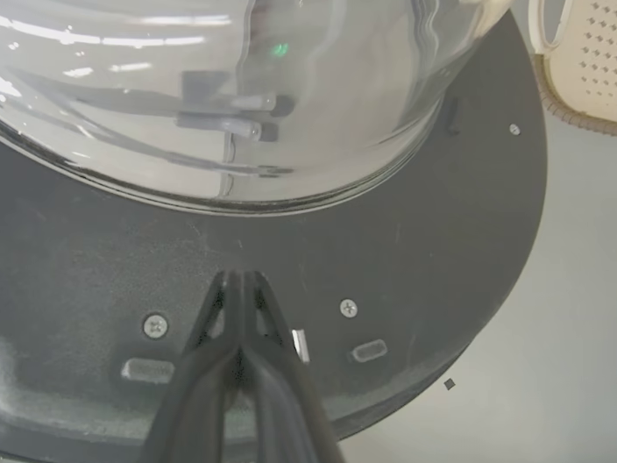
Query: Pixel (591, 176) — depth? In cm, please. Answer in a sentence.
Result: Measured from the camera, pixel (591, 176) is 56.6 centimeters away.
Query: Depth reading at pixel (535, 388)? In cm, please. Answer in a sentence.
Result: Pixel (535, 388) appears at a camera distance of 58.9 centimeters.
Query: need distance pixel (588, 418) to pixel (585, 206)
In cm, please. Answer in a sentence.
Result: A string stretched from pixel (588, 418) to pixel (585, 206) would measure 24.3 centimeters.
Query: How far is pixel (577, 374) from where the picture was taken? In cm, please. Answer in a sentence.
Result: From the viewpoint of this photo, pixel (577, 374) is 54.7 centimeters away.
